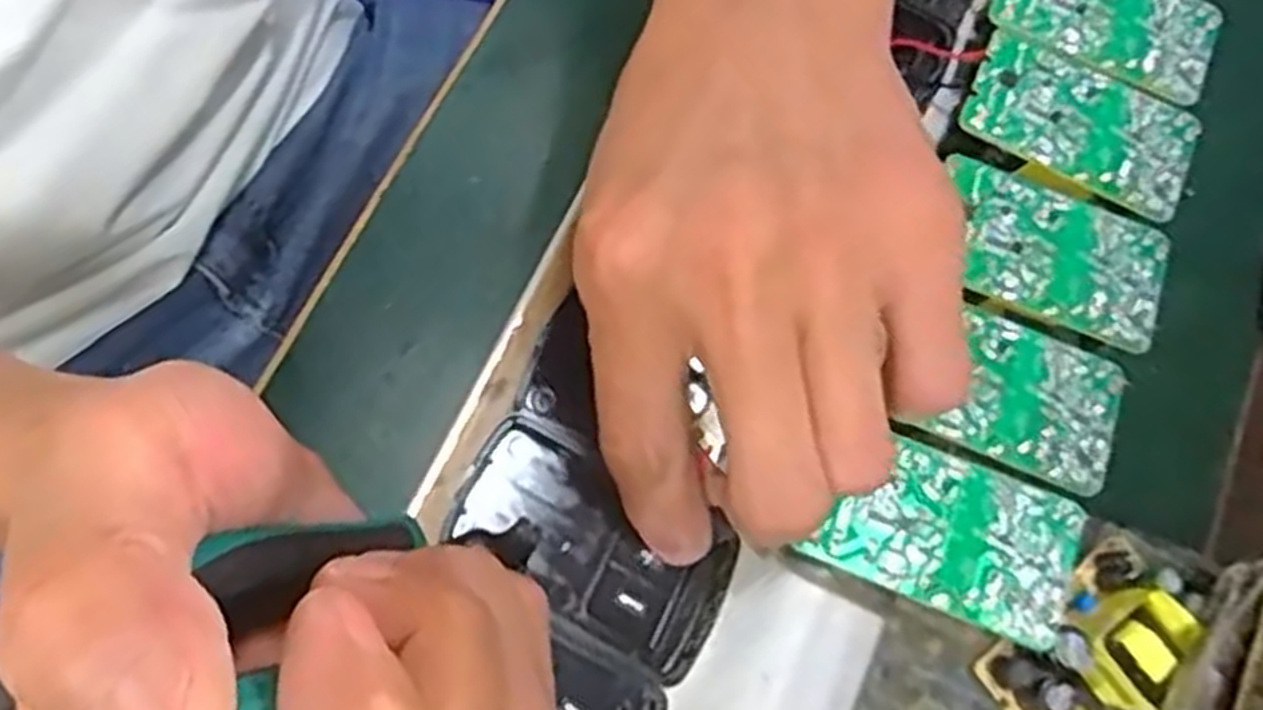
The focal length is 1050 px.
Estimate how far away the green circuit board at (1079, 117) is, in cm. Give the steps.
Opposite edges: (972, 78), (1188, 174)
Real size ≈ 6.8 cm
Size in pixels = √((1188 - 972)² + (174 - 78)²) = 236 px
Depth = focal length × real size / size in pixels = 1050 × 6.8 / 236 = 30.3 cm
